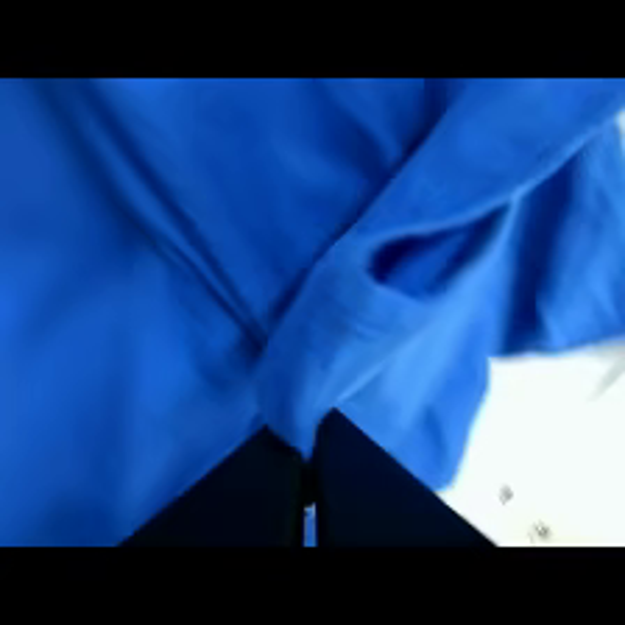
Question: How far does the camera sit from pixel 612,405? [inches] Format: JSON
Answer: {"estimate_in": 16.1}

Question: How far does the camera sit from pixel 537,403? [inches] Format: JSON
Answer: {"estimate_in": 15.3}

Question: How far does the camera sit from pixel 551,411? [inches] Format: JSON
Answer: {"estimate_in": 15.5}

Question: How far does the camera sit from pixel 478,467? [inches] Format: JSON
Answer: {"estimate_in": 15.2}

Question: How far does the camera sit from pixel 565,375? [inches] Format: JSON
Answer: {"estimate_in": 15.3}

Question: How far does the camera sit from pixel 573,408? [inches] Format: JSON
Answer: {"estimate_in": 15.8}

